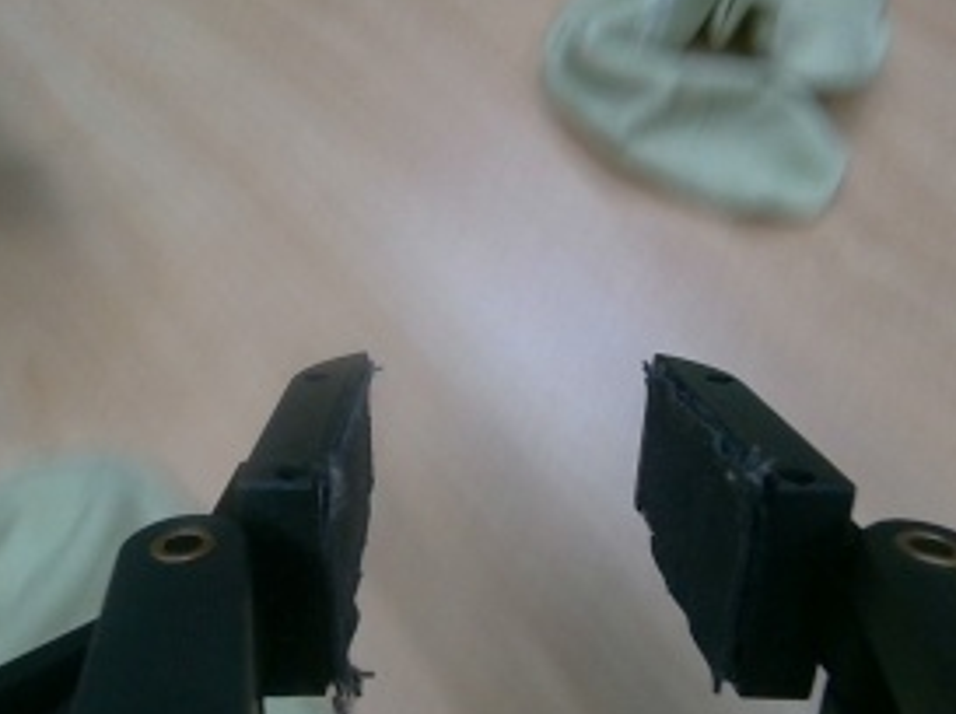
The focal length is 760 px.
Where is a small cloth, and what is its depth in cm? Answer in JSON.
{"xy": [698, 50], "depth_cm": 20.1}
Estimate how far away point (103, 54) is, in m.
0.248
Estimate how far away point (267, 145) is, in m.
0.226
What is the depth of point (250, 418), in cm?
18.8
